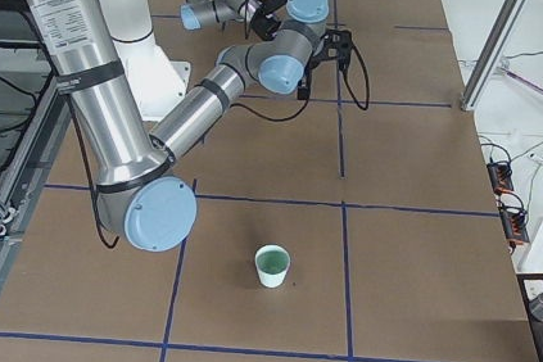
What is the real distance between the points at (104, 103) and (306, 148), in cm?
78.5
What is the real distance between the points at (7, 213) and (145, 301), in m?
1.408
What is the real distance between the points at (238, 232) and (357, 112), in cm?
55.8
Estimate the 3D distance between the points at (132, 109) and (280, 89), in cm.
32.1
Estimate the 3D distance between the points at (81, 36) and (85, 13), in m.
0.029
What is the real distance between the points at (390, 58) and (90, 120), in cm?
121.2
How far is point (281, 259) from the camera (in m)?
1.084
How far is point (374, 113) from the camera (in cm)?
144.2
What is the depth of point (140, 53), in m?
1.307
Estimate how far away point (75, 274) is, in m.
1.122
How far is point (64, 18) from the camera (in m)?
0.597
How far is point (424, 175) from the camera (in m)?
1.301
